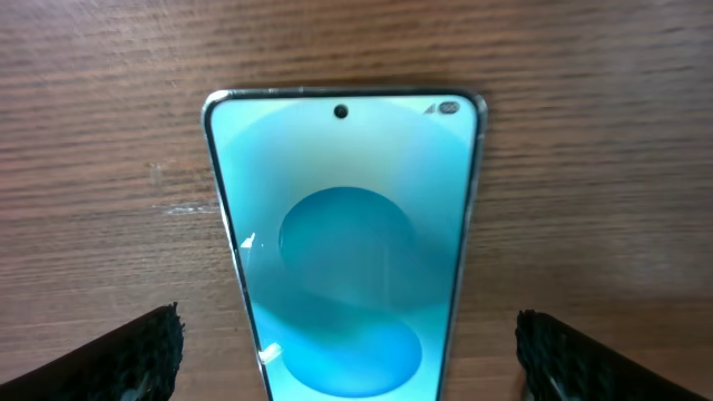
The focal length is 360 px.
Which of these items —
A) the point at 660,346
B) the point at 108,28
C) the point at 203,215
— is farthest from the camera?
the point at 660,346

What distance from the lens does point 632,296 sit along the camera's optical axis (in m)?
0.132

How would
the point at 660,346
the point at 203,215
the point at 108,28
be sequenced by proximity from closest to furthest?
the point at 108,28
the point at 203,215
the point at 660,346

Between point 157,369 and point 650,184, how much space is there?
14.7 centimetres

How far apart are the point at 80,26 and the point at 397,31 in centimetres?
7.9

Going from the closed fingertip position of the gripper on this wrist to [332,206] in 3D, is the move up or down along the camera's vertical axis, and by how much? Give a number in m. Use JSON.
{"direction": "up", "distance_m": 0.032}

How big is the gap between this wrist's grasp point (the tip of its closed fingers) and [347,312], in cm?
3.0

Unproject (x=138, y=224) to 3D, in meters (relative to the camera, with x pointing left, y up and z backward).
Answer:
(0.071, -0.007, -0.116)

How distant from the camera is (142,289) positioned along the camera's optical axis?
129 mm

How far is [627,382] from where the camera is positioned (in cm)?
6.2

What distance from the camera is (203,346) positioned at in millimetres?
144

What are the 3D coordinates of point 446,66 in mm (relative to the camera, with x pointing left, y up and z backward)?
(-23, 35, -94)

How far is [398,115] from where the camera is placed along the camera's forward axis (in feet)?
0.299

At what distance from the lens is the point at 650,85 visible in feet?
0.317

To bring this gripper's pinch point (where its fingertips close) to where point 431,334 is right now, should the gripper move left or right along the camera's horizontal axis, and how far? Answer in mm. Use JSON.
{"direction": "right", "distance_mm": 28}

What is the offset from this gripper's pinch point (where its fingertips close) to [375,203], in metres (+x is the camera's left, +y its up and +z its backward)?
(-0.006, 0.033, -0.008)

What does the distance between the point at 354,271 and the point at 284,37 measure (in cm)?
7.1

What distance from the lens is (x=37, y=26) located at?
89 mm

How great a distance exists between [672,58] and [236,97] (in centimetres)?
11.4

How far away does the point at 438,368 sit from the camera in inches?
5.50

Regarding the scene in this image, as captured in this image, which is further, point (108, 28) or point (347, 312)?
point (347, 312)

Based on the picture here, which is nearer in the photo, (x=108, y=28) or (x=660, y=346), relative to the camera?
(x=108, y=28)

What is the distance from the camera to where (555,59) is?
93 mm

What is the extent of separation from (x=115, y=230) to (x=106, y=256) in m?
0.013

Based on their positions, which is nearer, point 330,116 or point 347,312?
point 330,116

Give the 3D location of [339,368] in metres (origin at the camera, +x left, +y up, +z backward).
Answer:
(0.007, -0.064, -0.139)
